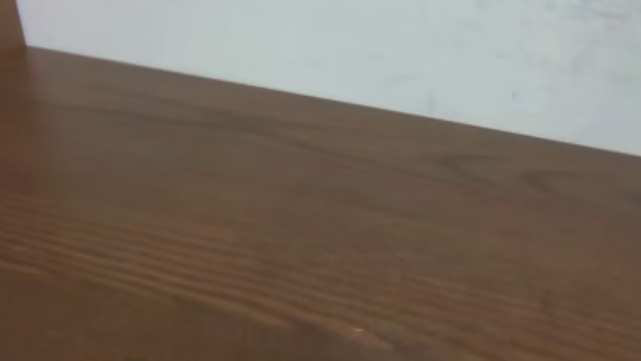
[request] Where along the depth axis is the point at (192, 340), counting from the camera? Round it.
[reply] Looks like 33 centimetres.
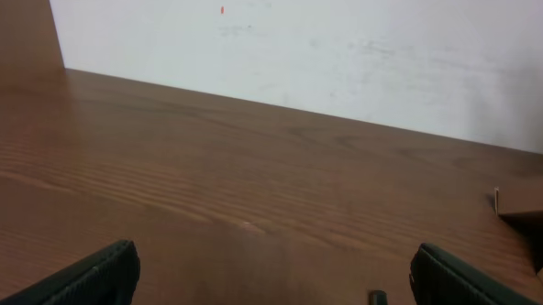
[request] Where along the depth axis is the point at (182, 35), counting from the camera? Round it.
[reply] Looks like 61 centimetres.
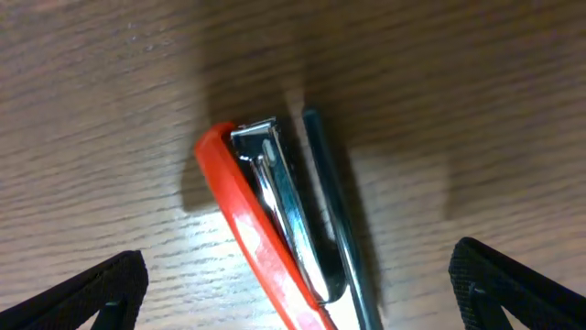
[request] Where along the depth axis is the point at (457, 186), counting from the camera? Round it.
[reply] Looks like 10 centimetres.
